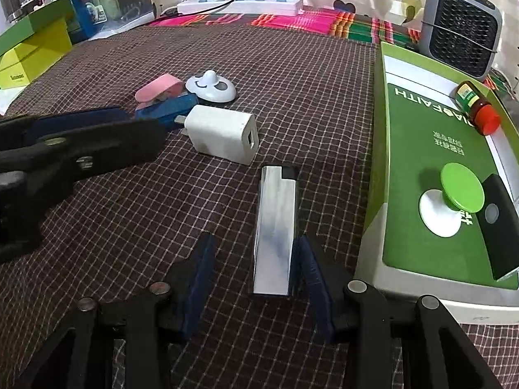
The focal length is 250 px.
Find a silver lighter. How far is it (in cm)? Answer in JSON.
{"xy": [276, 232], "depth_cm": 11.9}
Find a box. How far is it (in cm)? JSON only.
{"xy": [404, 71], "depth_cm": 21.4}
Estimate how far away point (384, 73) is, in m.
0.16
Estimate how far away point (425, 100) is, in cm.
19.8
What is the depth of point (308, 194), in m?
0.14
